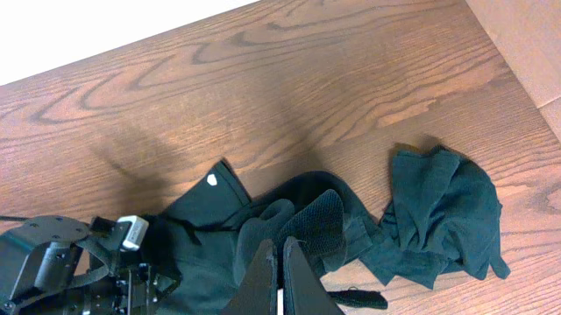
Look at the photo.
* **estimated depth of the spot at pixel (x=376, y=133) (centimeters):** 50
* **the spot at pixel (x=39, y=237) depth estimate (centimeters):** 26
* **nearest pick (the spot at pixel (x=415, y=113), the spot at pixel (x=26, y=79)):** spot at pixel (x=415, y=113)
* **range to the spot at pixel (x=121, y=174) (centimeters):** 52
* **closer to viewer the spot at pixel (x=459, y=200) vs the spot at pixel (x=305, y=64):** spot at pixel (x=459, y=200)
